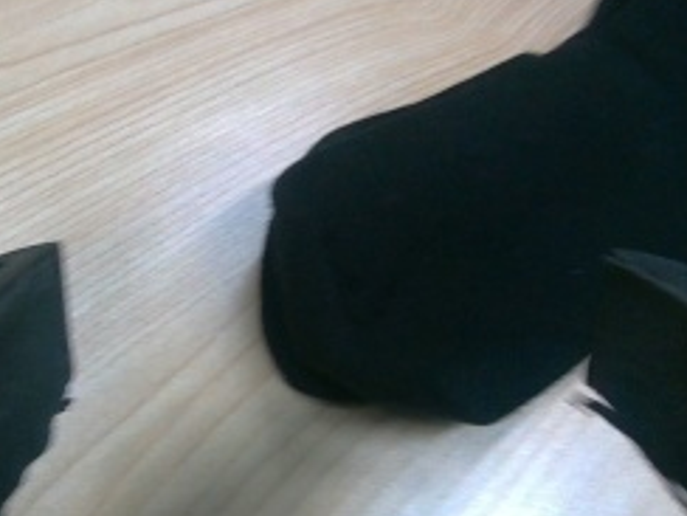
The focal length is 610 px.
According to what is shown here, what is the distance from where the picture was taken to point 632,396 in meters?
0.092

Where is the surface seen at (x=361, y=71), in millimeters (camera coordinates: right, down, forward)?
(5, -59, 197)

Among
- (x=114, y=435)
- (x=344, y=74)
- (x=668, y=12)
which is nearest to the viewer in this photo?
(x=114, y=435)

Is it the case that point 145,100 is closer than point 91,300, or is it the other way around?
point 91,300

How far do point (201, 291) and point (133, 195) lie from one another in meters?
0.032

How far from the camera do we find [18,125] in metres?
0.153

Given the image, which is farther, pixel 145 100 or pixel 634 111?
pixel 634 111

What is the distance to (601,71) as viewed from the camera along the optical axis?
0.217 metres

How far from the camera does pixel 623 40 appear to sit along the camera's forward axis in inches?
9.02

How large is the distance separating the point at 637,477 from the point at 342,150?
0.112m

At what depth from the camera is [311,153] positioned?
0.568 feet

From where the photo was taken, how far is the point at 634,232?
7.40 inches

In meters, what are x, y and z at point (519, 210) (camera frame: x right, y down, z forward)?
(0.048, -0.013, 0.178)

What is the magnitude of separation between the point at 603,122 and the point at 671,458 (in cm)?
14.3

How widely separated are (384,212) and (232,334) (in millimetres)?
51

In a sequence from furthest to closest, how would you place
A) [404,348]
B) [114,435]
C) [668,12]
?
1. [668,12]
2. [404,348]
3. [114,435]

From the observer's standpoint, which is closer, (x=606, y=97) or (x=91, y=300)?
(x=91, y=300)

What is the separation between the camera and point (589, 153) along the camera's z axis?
0.195 m

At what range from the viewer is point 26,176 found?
0.147m

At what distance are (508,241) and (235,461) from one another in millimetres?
93

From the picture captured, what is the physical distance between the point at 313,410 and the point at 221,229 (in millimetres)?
51

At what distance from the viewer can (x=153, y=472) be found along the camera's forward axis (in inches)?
4.96

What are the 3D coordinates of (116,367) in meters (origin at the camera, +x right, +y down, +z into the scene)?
(-0.051, 0.025, 0.133)
